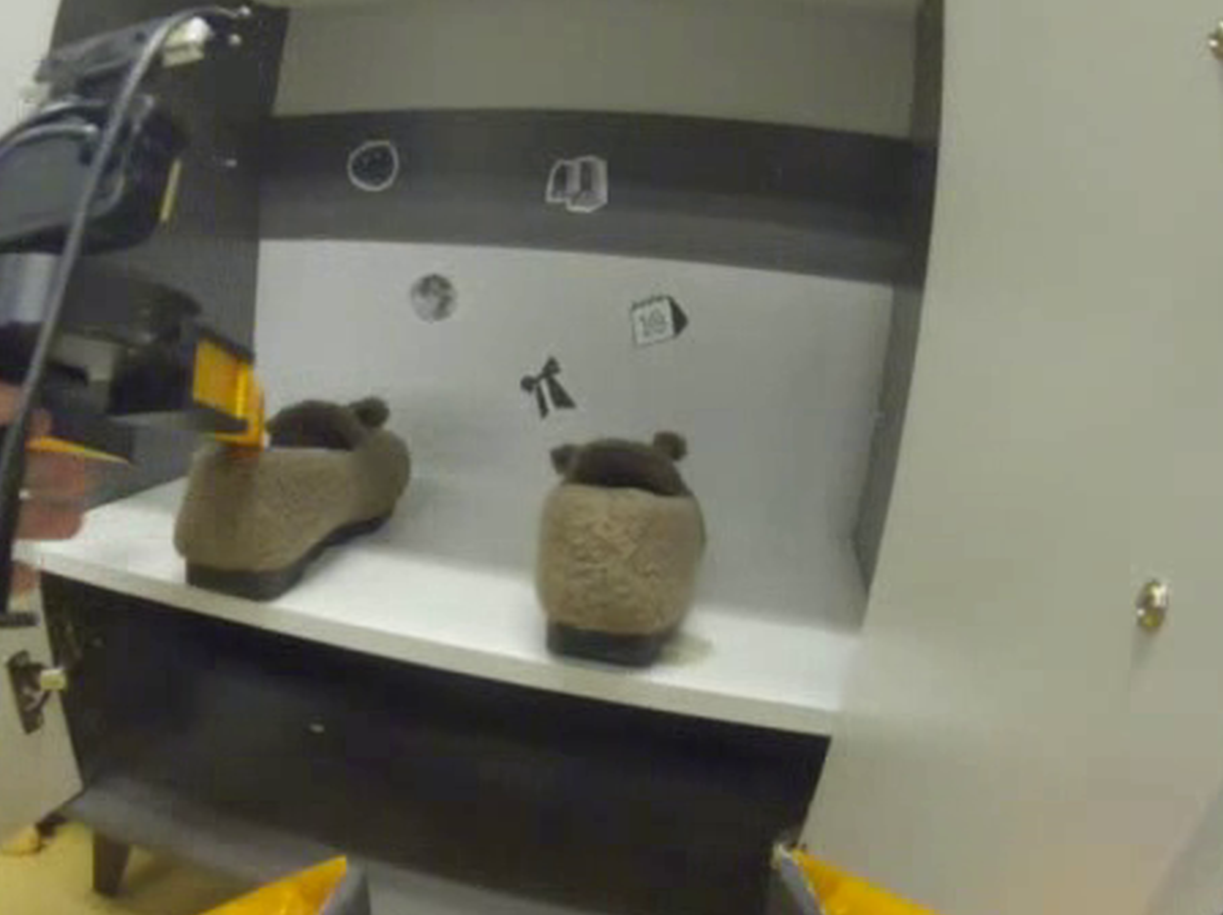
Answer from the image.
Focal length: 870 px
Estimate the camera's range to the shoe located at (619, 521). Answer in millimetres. Around 375 mm.
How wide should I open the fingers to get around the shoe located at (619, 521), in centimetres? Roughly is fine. About 7 cm across.
